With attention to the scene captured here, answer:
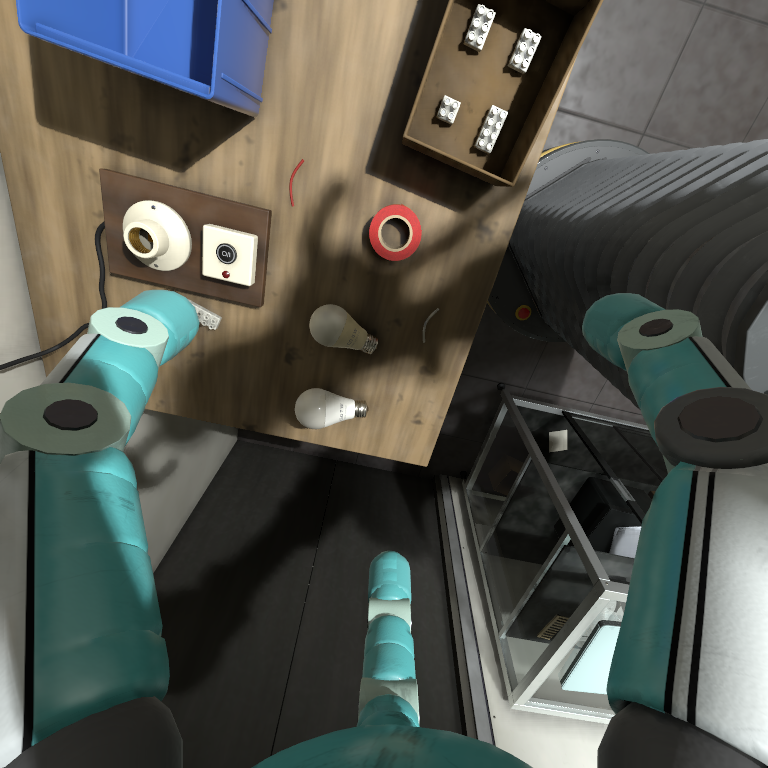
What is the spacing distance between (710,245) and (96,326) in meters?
0.518

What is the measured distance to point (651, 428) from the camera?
3.03 inches

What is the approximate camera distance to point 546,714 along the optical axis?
1014 mm

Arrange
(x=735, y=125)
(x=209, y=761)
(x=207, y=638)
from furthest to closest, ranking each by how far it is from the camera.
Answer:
1. (x=735, y=125)
2. (x=207, y=638)
3. (x=209, y=761)

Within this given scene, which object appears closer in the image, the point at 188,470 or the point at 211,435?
the point at 188,470

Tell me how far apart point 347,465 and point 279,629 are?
2.476 ft

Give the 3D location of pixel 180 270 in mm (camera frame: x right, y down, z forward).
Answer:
(-258, -144, 484)

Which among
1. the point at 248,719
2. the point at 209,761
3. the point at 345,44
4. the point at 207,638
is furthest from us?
the point at 207,638

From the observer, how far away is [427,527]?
1539mm

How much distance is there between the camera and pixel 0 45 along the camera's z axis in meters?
0.399

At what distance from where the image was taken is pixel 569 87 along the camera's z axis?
3.641 ft

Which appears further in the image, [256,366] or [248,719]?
[248,719]

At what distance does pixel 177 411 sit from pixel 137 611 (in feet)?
2.054

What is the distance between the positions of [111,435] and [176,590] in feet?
4.341

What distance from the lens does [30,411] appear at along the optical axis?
6.2 centimetres

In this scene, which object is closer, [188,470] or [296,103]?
[296,103]

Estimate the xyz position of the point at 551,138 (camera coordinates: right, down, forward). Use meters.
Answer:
(0.512, -0.750, 1.168)

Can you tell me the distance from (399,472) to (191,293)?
1425 mm

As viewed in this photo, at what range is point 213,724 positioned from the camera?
0.877m

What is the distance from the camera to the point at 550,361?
150.8 cm

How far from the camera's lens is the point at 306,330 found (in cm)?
53.3

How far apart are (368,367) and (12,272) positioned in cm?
47.7

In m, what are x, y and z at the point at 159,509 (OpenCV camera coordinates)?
(-0.638, 0.356, 1.086)
